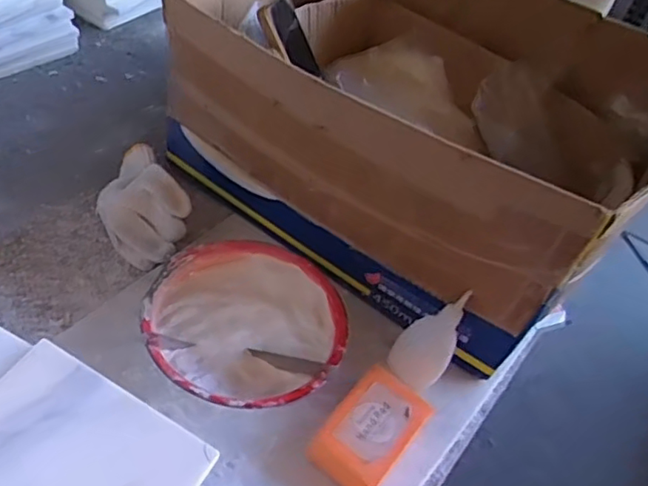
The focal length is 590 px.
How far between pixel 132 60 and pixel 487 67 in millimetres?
460

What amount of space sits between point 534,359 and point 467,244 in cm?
109.1

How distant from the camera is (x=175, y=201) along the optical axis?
0.566 meters

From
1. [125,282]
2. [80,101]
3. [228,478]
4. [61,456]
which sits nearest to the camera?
[61,456]

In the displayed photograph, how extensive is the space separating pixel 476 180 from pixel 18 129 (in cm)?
54.4

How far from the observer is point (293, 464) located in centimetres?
45.5

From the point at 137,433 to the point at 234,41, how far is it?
32.0 centimetres

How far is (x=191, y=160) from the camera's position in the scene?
2.072ft

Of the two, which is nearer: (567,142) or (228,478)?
(228,478)

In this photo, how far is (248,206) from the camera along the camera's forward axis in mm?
609

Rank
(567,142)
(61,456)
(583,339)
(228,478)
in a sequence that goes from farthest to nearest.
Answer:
(583,339)
(567,142)
(228,478)
(61,456)

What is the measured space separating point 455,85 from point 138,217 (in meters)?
0.372

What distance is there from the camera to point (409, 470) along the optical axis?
1.554 ft

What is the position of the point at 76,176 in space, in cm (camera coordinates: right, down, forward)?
(-28.5, -7.6, 64.8)

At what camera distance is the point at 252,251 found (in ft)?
1.790

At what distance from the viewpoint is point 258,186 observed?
57.4cm

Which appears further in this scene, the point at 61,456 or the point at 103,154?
the point at 103,154

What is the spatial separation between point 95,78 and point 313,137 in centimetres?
43.1

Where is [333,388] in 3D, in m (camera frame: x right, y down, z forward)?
(0.005, 0.125, 0.507)

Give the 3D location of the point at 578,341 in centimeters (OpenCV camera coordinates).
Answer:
(60.1, 24.4, 154.9)

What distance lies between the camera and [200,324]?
483 millimetres

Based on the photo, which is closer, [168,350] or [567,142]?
[168,350]

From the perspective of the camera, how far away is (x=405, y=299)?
54.6 centimetres
